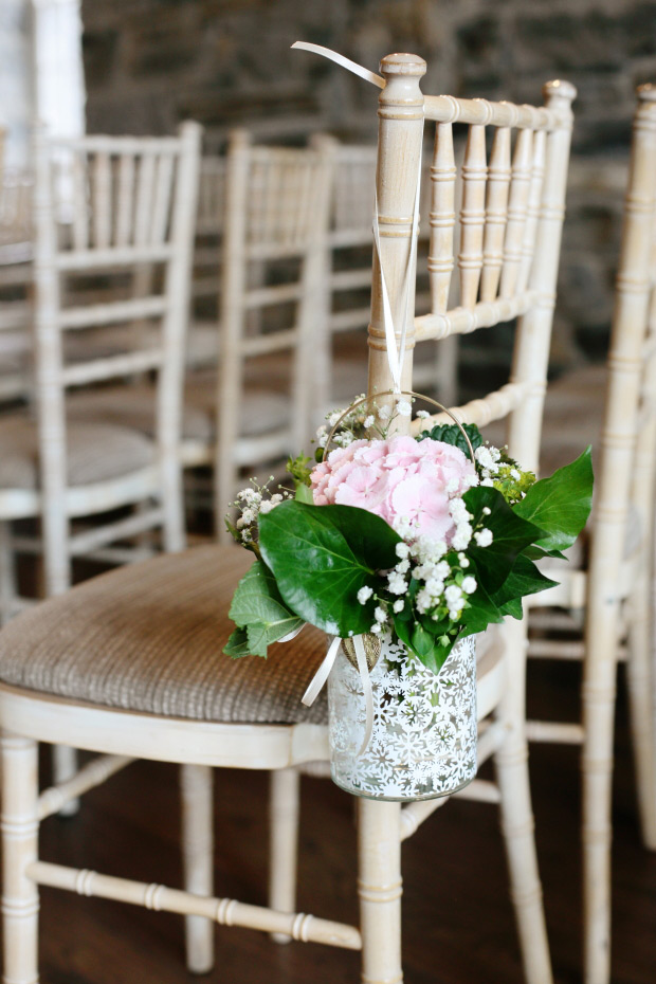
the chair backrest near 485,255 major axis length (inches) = 21
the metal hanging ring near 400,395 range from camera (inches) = 42
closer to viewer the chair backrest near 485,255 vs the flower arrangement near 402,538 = flower arrangement
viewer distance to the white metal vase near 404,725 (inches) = 42
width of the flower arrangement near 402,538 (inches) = 9
